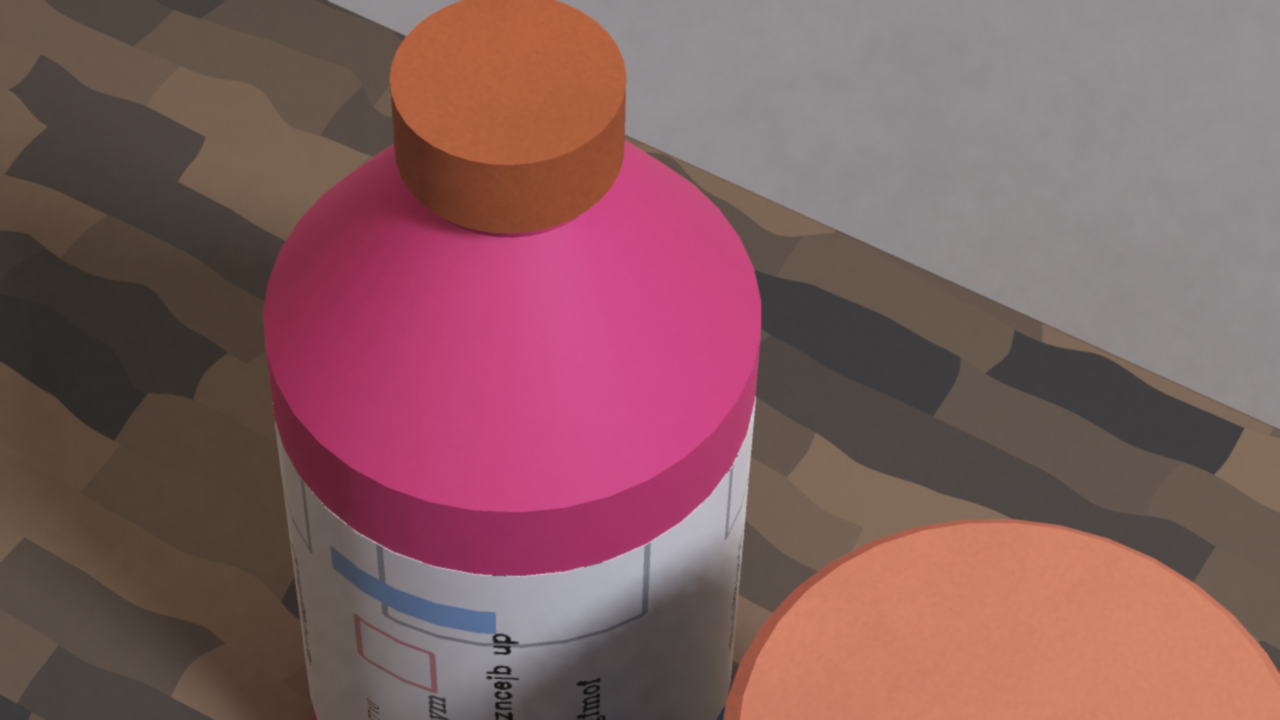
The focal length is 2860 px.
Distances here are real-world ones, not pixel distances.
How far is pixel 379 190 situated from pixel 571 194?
32mm

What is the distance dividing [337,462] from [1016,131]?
4.734 ft

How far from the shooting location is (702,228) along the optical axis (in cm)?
39.5

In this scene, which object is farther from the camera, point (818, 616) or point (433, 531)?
point (433, 531)

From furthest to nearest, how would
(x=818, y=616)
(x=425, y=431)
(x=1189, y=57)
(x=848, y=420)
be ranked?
(x=1189, y=57), (x=848, y=420), (x=425, y=431), (x=818, y=616)

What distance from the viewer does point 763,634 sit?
35.2 centimetres

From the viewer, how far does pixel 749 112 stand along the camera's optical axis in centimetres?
179.7

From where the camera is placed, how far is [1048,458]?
51.8 cm

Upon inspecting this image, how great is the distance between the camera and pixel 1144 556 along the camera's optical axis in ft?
1.18

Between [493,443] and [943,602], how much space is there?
64mm

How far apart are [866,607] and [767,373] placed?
17.7 cm

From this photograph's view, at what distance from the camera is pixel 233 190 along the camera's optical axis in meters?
0.55

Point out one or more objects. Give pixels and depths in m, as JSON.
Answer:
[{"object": "bottle", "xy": [514, 396], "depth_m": 0.374}]

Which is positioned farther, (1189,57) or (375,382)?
(1189,57)

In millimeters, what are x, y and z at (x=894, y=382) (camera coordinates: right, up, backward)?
(47, -4, -528)

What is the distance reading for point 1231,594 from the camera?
50.0 centimetres

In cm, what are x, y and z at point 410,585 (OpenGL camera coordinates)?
(-3.2, -3.1, -39.7)

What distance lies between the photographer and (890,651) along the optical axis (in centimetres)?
34.9
